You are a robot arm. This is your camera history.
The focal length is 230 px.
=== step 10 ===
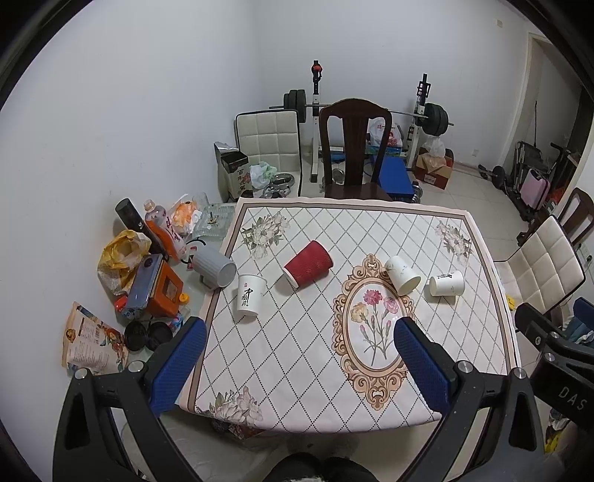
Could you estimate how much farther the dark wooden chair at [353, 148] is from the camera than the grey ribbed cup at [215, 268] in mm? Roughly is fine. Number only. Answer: 634
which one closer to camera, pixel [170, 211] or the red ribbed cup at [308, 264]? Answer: red ribbed cup at [308, 264]
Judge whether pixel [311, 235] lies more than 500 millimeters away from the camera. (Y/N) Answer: Y
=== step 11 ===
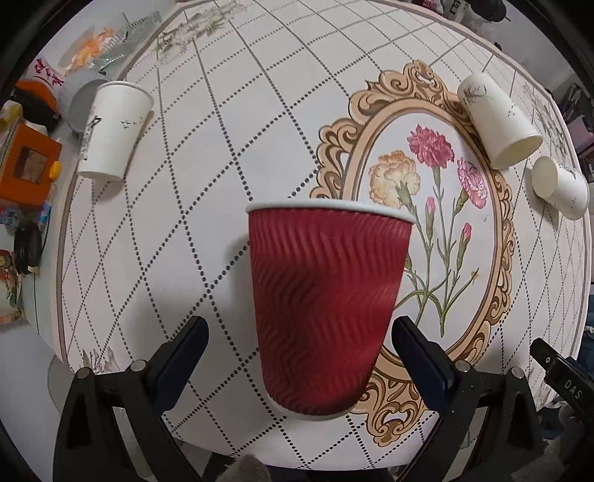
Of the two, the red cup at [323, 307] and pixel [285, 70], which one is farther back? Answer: pixel [285, 70]
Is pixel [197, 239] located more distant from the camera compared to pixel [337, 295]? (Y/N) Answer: Y
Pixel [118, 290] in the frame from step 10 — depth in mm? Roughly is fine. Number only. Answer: 453
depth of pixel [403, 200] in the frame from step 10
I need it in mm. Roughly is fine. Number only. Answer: 1612
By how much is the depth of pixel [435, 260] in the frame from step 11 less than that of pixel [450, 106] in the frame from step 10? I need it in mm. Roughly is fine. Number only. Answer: 1460
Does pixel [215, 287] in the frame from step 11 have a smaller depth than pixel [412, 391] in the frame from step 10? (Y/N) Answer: Y
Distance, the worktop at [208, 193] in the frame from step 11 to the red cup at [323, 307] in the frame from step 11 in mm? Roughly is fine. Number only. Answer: 132
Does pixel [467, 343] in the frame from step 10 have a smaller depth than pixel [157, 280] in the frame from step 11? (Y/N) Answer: N
